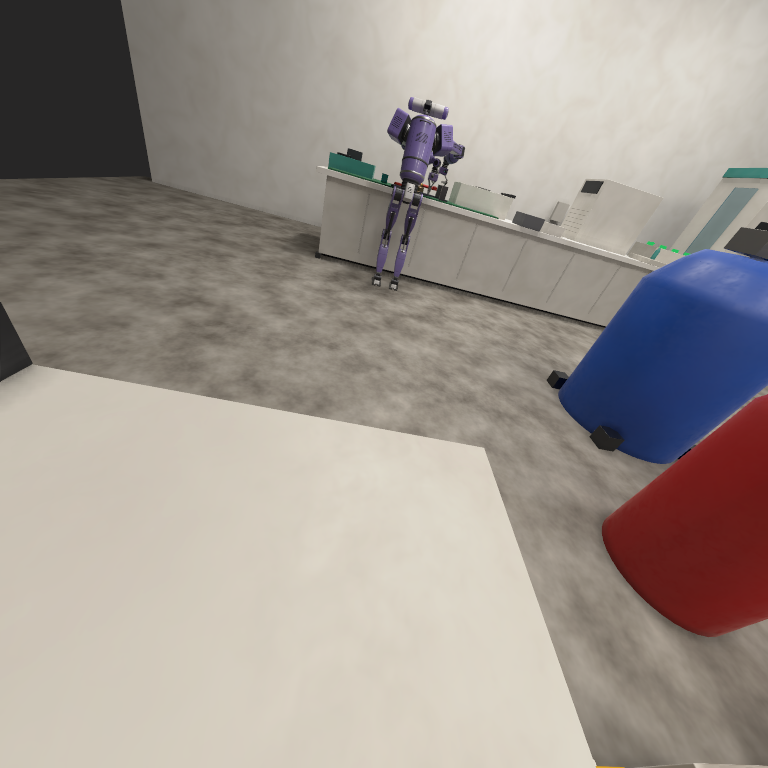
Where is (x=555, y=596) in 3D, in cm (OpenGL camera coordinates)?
(57.1, -70.7, -98.9)

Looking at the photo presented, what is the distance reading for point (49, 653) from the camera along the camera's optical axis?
0.596ft

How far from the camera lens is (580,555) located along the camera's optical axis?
1.136 metres

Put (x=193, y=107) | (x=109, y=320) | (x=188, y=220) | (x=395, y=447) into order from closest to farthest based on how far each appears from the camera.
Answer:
(x=395, y=447) < (x=109, y=320) < (x=188, y=220) < (x=193, y=107)

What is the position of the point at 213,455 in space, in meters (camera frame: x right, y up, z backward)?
(-0.181, -0.076, -0.315)

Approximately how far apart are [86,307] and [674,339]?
3.084 m

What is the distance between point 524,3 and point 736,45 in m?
2.720

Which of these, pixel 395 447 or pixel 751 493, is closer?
pixel 395 447

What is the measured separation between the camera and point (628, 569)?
1092 mm

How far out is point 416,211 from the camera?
9.041 feet

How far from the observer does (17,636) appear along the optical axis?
7.25 inches

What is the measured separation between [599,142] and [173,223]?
5.671 meters

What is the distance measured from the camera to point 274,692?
191 mm

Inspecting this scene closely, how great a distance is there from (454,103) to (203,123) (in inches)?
136.46

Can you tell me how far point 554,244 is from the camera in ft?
10.963

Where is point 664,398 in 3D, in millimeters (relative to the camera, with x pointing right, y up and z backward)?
(1472, -76, -1559)

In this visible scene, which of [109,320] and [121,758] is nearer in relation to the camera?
[121,758]

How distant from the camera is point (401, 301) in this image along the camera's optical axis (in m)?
2.942

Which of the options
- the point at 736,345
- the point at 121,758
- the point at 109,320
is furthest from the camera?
the point at 109,320

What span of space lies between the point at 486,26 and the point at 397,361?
4620 mm

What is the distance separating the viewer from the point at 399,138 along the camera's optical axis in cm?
250.7

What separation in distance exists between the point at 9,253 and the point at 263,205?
3485mm

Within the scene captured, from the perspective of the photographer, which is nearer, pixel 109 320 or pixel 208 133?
pixel 109 320
